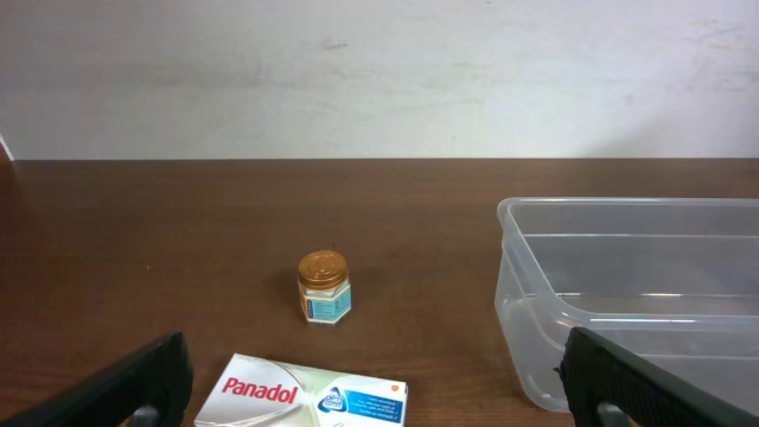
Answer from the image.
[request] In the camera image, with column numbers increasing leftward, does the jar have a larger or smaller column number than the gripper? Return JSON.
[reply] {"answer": "larger"}
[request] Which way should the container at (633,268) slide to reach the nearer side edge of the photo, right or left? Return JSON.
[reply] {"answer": "right"}
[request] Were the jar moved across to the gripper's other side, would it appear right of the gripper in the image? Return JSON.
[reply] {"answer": "yes"}
